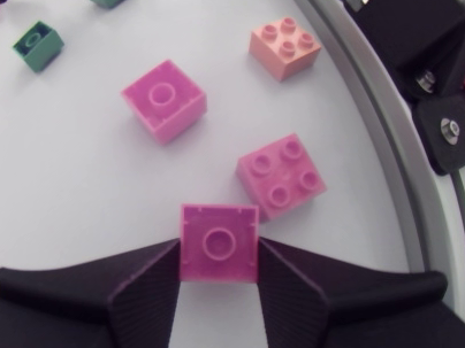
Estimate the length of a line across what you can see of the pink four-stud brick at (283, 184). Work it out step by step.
True span ≈ 3.1 cm
Opposite edges: (265, 147), (295, 207)
Span in the image = √((295 - 265)² + (207 - 147)²) = 67 px
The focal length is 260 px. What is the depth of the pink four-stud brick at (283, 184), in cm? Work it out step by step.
Distance = focal length · true span / span in the image = 260 · 3.1 / 67 = 12.0 cm
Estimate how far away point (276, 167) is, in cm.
11.5
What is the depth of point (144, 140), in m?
0.139
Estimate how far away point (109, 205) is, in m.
0.129
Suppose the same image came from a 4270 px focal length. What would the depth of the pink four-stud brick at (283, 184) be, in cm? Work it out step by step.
Distance = focal length · true span / span in the image = 4270 · 3.1 / 67 = 197.6 cm
